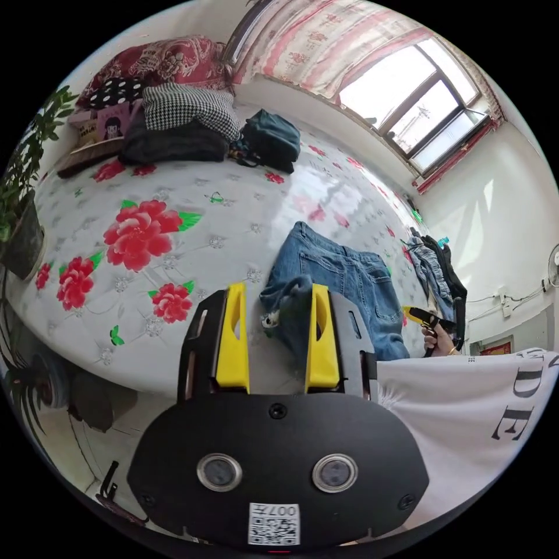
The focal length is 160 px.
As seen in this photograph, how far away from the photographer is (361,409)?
1.76 inches

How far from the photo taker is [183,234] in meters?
0.36

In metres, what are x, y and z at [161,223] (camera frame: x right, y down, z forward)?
(-0.308, -0.153, 0.337)

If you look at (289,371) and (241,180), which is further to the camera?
(241,180)

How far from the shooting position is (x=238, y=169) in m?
0.54

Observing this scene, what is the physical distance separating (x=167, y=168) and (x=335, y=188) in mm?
822

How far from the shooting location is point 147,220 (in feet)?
1.06

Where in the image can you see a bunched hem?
(291, 294)

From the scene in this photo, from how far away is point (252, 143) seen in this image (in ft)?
1.77

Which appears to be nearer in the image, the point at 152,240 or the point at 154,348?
the point at 154,348

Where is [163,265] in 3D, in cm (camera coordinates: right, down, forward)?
(-26.1, -4.0, 30.9)

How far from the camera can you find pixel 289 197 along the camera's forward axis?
0.59 m

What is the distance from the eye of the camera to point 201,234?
1.236 ft

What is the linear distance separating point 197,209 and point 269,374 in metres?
0.46

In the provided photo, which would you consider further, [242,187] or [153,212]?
[242,187]

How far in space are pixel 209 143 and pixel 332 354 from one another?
721mm

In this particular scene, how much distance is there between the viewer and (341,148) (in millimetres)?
1413

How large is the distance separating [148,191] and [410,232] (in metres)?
1.84
